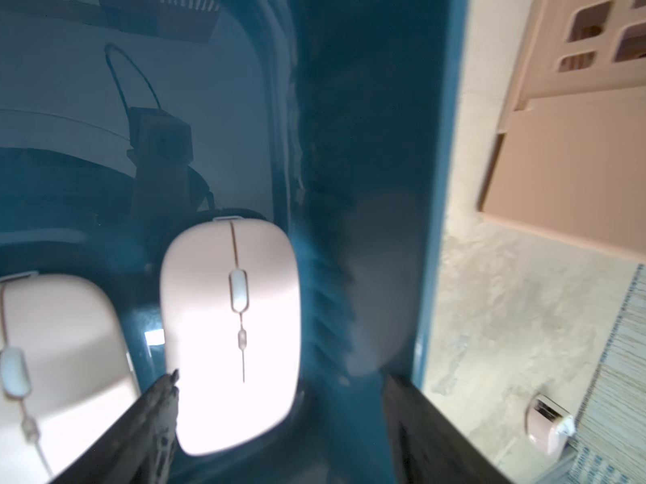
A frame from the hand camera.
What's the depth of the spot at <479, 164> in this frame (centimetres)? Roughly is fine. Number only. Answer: 18
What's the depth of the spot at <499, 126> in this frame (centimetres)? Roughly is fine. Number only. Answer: 18
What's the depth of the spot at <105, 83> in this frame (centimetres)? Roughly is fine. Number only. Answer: 8
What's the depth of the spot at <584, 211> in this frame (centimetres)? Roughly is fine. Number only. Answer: 15
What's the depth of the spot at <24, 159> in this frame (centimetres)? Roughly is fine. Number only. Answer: 7
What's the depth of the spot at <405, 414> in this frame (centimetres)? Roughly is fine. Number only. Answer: 9
